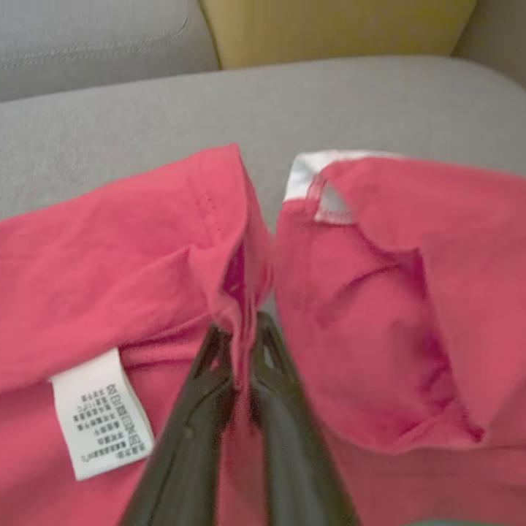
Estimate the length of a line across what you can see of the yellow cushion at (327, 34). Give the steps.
Real size ≈ 29.8 cm
Edge pixels: (213, 34), (459, 34)
Apparent size = 459 - 213 = 246 px
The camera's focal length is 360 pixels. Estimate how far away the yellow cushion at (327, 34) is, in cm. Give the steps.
Depth = focal length * real size / apparent size = 360 * 29.8 / 246 = 43.6 cm
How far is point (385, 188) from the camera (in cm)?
15.9
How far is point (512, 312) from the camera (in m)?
0.14
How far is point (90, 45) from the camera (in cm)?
41.4
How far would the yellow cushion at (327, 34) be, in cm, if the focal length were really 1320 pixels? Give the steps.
Depth = focal length * real size / apparent size = 1320 * 29.8 / 246 = 159.9 cm
